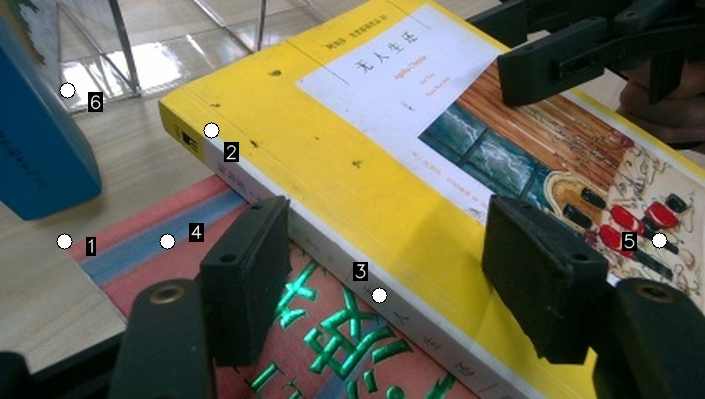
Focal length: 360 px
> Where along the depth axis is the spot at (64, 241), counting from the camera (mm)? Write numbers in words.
one hundred forty-five millimetres
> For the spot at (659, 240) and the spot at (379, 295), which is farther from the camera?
the spot at (659, 240)
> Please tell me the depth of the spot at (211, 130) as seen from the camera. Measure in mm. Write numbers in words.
one hundred one millimetres
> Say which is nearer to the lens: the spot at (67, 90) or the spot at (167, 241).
the spot at (167, 241)
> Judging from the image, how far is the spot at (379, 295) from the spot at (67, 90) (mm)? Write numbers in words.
two hundred three millimetres
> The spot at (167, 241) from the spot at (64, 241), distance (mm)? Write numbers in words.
eighty-six millimetres
